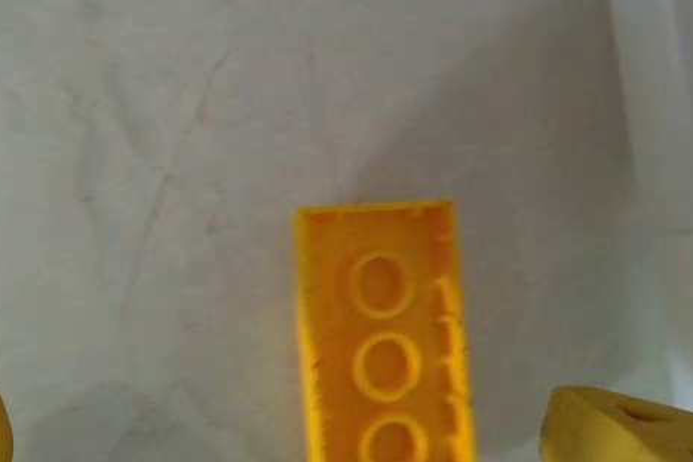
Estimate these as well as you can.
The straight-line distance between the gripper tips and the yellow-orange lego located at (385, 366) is 30 mm.
